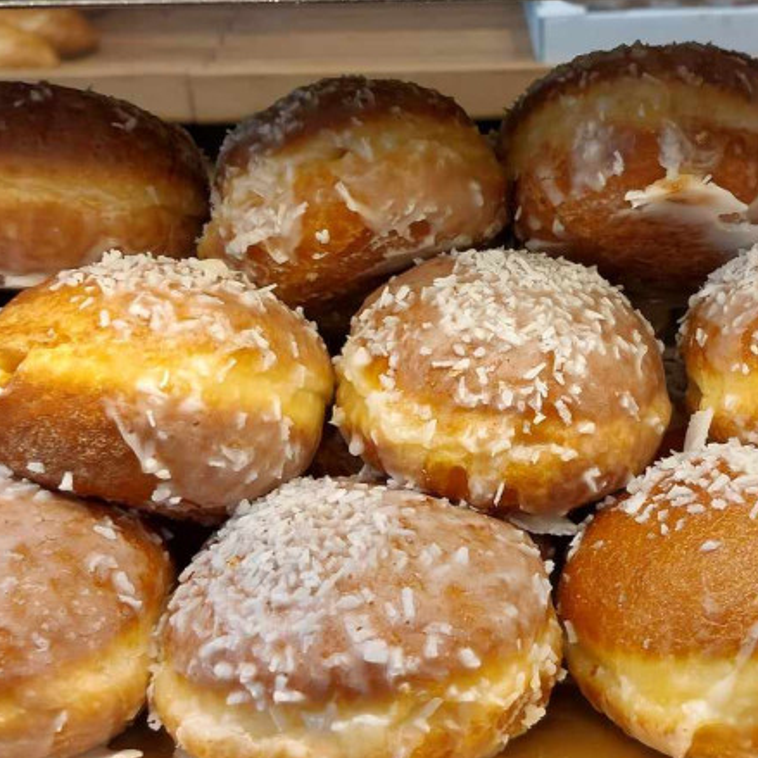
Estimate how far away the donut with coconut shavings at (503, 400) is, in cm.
34.4
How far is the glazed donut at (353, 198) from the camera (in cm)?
37.6
